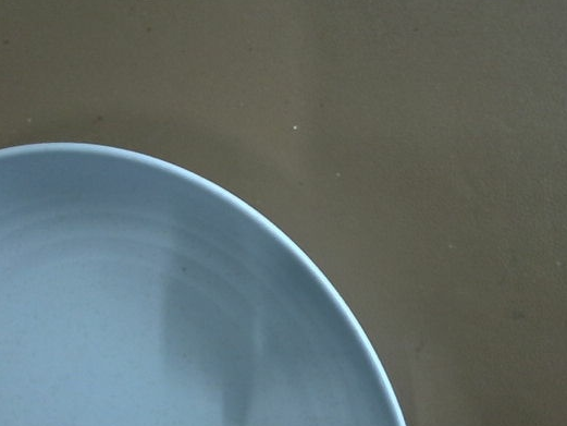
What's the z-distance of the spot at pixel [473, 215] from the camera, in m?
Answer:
The spot at pixel [473, 215] sits about 0.159 meters away.
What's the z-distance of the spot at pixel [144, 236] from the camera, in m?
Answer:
The spot at pixel [144, 236] sits about 0.173 meters away.
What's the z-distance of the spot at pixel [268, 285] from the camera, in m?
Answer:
The spot at pixel [268, 285] sits about 0.160 meters away.
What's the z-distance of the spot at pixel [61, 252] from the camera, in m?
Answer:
The spot at pixel [61, 252] sits about 0.180 meters away.
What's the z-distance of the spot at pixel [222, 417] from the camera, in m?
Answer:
The spot at pixel [222, 417] sits about 0.173 meters away.
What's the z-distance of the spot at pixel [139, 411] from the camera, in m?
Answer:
The spot at pixel [139, 411] sits about 0.180 meters away.
